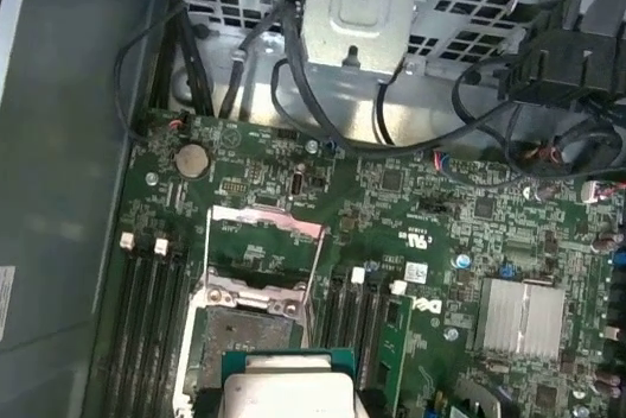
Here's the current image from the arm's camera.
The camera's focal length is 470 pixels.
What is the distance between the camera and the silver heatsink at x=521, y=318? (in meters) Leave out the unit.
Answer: 0.270
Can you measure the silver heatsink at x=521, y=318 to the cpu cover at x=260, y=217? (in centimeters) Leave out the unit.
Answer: 16.3
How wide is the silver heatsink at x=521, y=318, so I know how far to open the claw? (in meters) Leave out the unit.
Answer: 0.046
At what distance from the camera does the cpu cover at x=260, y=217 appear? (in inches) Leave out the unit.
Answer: 11.3
